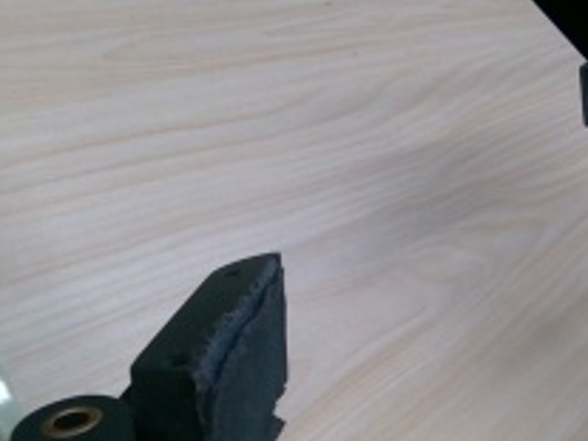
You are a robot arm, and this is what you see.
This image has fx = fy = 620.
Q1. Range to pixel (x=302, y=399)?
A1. roughly 25.6 cm

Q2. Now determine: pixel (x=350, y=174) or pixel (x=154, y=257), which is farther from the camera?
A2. pixel (x=350, y=174)

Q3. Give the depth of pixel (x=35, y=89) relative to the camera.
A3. roughly 30.7 cm

